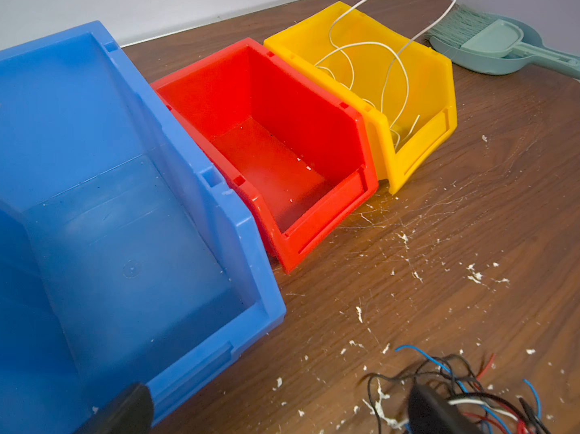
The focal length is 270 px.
For the TCP to reach the yellow plastic bin at (300, 45), what translation is needed in the TCP frame? Reply in plain English. 2.8cm to the right, 12.7cm up and 28.8cm forward.
For the TCP to reach the red plastic bin at (279, 134), what translation is needed in the TCP frame? Reply in plain English. 0.4cm to the right, 4.4cm up and 26.3cm forward.
Please tell me the depth of the blue bin at (79, 273) as seen from the camera. Reply in plain English. The depth is 23.3cm.
Tell me if the blue bin at (79, 273) is further right than the fingers. (yes/no) No.
